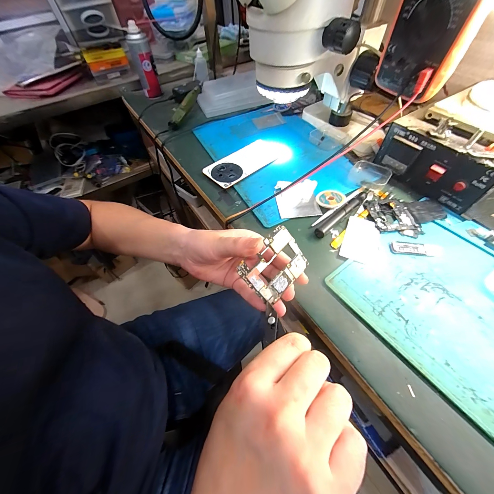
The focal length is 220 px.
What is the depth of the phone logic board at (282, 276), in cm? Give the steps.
Edge pixels: (248, 286), (294, 239)
True span parallel to the image plane ~ 6.7 cm
Span in pixels = sqrt((294 - 248)**2 + (286 - 239)**2) = 66 px
Depth = focal length * true span / span in pixels = 220 * 6.7 / 66 = 22.3 cm
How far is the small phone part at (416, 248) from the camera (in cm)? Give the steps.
Edge pixels: (389, 247), (441, 251)
True span parallel to the image plane ~ 7.3 cm
Span in pixels = sqrt((441 - 389)**2 + (251 - 247)**2) = 52 px
Depth = focal length * true span / span in pixels = 220 * 7.3 / 52 = 30.9 cm
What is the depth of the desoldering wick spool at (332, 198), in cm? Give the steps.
Edge pixels: (316, 202), (345, 196)
True span parallel to the image plane ~ 4.9 cm
Span in pixels = sqrt((345 - 316)**2 + (202 - 196)**2) = 30 px
Depth = focal length * true span / span in pixels = 220 * 4.9 / 30 = 35.9 cm
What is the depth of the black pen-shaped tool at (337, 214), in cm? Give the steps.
Edge pixels: (315, 235), (368, 190)
True span parallel to the image plane ~ 11.0 cm
Span in pixels = sqrt((368 - 315)**2 + (235 - 190)**2) = 70 px
Depth = focal length * true span / span in pixels = 220 * 11.0 / 70 = 34.6 cm
